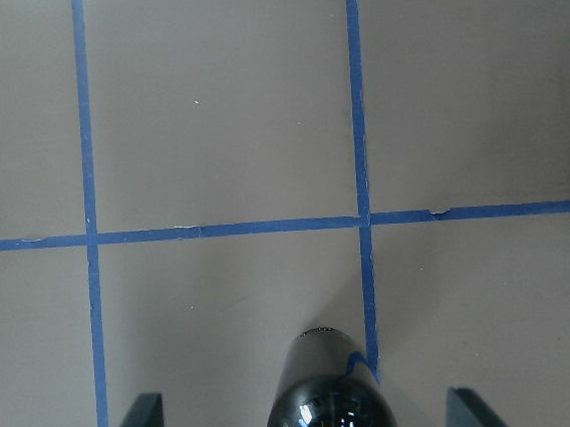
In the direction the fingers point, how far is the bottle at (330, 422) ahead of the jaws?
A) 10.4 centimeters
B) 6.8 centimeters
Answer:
B)
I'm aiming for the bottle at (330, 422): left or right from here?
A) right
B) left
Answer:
A)
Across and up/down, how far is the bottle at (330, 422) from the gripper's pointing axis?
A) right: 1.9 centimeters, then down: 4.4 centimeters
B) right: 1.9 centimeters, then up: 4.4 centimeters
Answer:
A)
